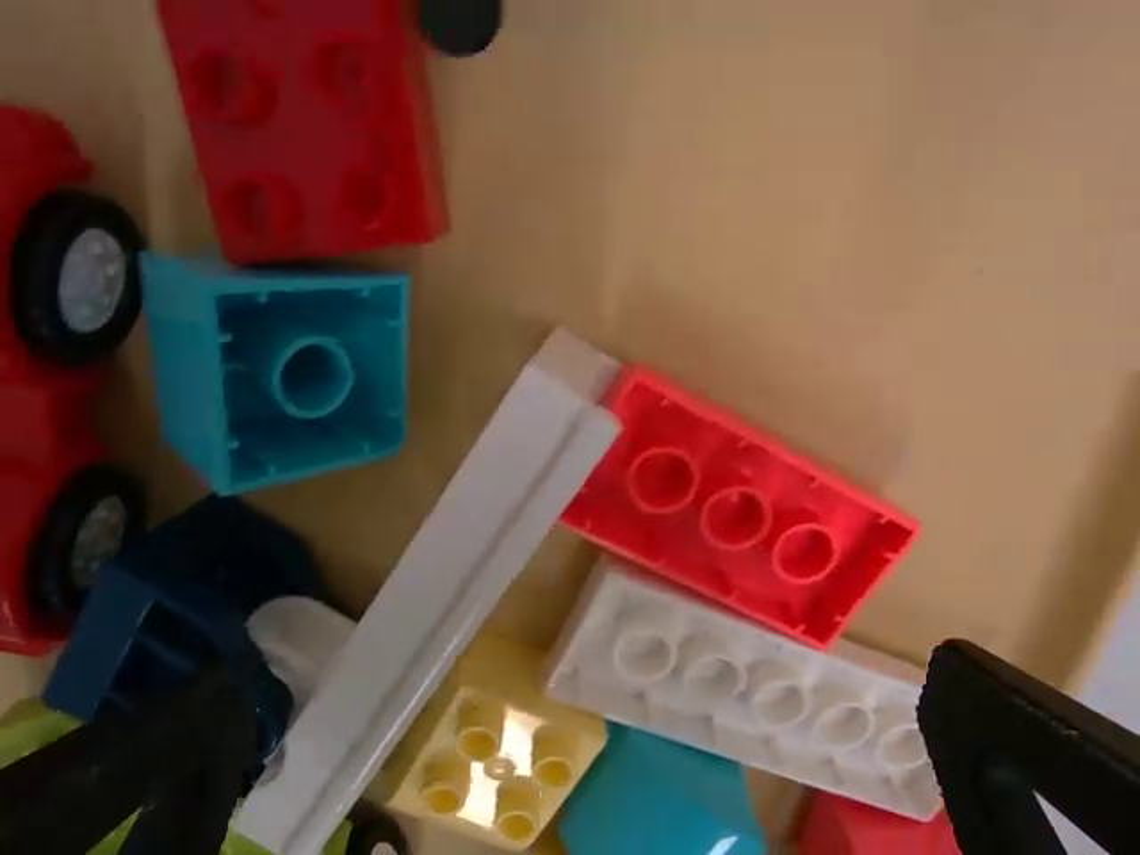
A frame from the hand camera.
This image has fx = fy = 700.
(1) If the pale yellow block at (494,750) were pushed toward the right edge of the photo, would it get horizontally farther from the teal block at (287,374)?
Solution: yes
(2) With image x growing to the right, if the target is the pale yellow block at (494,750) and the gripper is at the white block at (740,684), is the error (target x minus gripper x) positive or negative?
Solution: negative
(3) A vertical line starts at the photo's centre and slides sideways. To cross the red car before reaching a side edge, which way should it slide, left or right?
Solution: left
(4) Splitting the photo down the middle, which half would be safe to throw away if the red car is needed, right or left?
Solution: right
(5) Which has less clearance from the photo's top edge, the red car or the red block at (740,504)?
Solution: the red car
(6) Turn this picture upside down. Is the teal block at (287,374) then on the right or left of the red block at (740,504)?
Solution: right
